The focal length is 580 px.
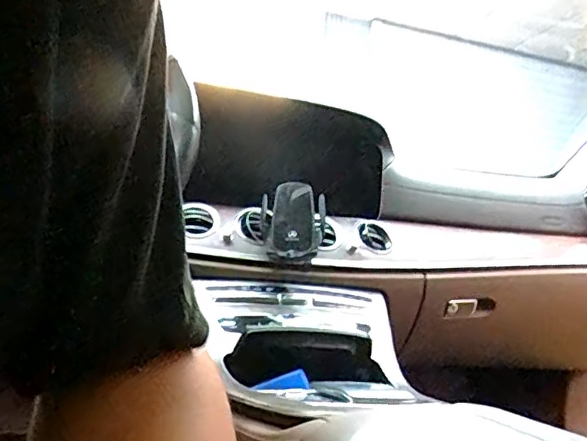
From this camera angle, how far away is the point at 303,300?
0.809m

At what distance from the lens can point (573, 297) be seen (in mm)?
1113

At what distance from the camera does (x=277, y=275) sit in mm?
833

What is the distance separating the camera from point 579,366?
1164 mm

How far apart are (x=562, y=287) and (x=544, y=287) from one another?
3.5cm

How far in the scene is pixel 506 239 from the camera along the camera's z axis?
1.022 metres

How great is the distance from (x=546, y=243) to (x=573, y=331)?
9.58 inches

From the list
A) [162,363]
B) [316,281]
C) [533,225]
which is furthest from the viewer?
[533,225]

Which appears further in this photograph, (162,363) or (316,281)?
(316,281)

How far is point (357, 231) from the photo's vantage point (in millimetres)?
919

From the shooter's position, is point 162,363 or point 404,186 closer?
point 162,363

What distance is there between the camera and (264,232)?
0.837 metres

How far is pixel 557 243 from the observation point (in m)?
1.028

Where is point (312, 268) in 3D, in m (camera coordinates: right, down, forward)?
(0.027, 0.069, 0.835)

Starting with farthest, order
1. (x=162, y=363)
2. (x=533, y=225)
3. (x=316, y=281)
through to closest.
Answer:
(x=533, y=225), (x=316, y=281), (x=162, y=363)

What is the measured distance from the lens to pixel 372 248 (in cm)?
91.6

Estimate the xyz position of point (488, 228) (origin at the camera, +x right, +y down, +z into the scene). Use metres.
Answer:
(0.348, 0.014, 1.044)

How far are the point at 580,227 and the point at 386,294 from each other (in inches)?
16.83

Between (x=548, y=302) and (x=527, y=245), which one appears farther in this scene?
(x=548, y=302)

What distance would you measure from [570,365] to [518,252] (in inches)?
14.27

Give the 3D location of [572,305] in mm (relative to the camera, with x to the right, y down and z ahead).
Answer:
(538, 165, 1128)

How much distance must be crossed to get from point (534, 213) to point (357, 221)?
370mm

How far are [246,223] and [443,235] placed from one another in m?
0.375
